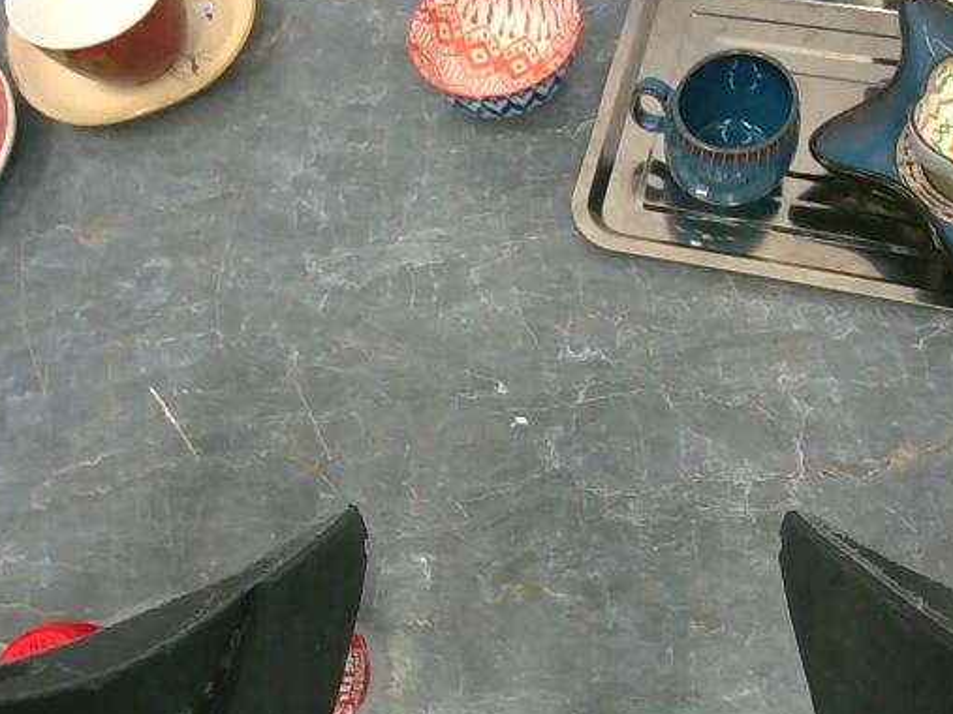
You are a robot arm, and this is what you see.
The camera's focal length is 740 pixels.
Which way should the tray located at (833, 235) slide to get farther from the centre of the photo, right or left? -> Right.
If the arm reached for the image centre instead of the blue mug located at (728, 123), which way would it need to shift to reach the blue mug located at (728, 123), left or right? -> Right.
